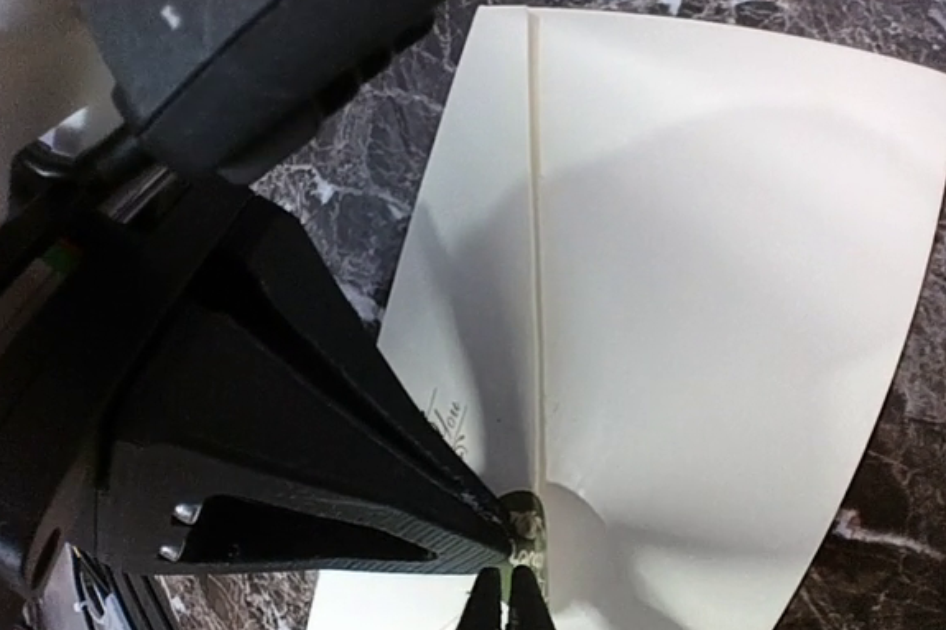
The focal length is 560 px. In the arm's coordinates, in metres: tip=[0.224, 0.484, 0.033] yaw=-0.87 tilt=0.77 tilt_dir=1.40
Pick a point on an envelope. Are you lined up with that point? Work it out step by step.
Envelope: at (658, 280)
Where the gripper would land, going straight down: (552, 559)
Gap right in the image ≈ 0.024 m
Gap up in the image ≈ 0.057 m
Image right, in the arm's axes = (cos(yaw), sin(yaw)) = (cos(-0.87), sin(-0.87)) = (0.645, -0.764)
Image up, in the arm's axes = (-sin(yaw), cos(yaw)) = (0.764, 0.645)
Move = gap right · image right + gap up · image up = 0.024 · (0.645, -0.764) + 0.057 · (0.764, 0.645) = (0.059, 0.018) m
New position = tip + move = (0.224, 0.484) + (0.059, 0.018) = (0.283, 0.502) m
Length of the move = √(0.059² + 0.018²) = 0.062 m
Lined up (within 0.02 m)? 0.062 ≥ 0.02, so no
